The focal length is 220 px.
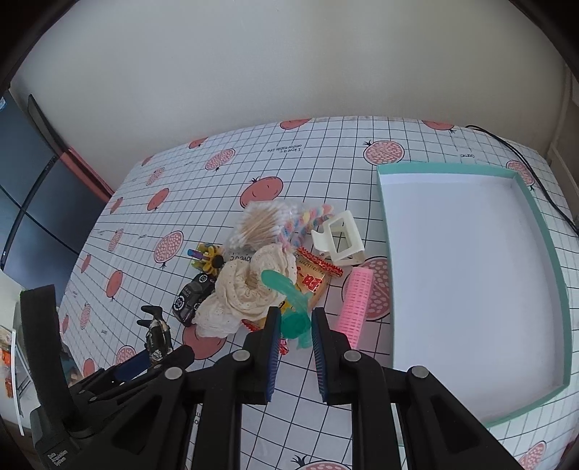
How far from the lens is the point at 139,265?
1.141ft

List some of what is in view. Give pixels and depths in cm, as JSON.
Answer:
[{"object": "green plastic spoon", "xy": [285, 289], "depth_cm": 12.6}]

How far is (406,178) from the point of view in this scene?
0.251m

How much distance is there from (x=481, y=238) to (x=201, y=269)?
1.124 ft

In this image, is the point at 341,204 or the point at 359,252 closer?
the point at 359,252

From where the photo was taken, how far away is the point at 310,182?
31.0 cm

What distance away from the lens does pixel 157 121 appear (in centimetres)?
57.8

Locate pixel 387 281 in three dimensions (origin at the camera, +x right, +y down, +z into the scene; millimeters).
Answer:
(95, 27, 211)

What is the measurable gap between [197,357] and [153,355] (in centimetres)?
7.8

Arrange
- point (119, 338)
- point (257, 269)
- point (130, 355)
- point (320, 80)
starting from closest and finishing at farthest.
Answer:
point (257, 269)
point (130, 355)
point (119, 338)
point (320, 80)

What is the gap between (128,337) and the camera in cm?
27.7

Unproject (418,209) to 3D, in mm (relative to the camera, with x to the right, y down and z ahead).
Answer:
(149, -55, 233)

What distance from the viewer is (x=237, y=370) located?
6.9 centimetres

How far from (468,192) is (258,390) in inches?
12.39

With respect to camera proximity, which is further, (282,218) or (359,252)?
(282,218)

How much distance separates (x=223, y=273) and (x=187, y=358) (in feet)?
0.290

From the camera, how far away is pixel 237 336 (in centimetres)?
22.9

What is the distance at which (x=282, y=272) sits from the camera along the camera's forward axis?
0.187m
